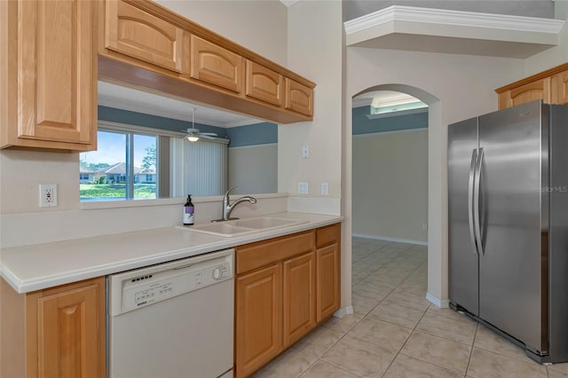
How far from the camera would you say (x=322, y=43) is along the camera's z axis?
2.82m

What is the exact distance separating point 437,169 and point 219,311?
2552mm

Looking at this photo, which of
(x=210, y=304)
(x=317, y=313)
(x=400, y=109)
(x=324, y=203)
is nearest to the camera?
(x=210, y=304)

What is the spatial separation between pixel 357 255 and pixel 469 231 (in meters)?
2.54

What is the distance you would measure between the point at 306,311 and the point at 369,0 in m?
2.86

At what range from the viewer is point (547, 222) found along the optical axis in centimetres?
203

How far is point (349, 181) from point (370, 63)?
46.2 inches

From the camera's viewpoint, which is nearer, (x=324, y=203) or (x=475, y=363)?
(x=475, y=363)

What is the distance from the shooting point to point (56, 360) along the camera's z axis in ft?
3.43

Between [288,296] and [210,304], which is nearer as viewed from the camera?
[210,304]

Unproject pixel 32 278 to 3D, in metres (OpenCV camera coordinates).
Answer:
(-0.83, 0.29, 0.97)

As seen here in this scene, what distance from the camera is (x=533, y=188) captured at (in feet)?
6.76

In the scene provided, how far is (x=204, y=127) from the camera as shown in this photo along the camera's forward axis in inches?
281

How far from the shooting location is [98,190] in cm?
324

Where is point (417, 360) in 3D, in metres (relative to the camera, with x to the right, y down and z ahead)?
(0.93, 1.20, 2.05)

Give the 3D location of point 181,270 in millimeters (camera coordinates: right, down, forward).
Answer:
(-484, 383, 1386)

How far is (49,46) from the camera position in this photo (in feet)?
4.01

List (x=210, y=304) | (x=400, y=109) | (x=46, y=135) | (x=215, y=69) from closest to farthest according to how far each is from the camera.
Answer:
(x=46, y=135), (x=210, y=304), (x=215, y=69), (x=400, y=109)

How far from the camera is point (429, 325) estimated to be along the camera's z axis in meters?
2.57

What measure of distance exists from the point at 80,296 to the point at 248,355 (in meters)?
1.04

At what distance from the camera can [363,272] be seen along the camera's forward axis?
13.2 feet

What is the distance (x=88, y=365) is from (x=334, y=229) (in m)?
1.89

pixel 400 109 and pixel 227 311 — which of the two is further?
pixel 400 109
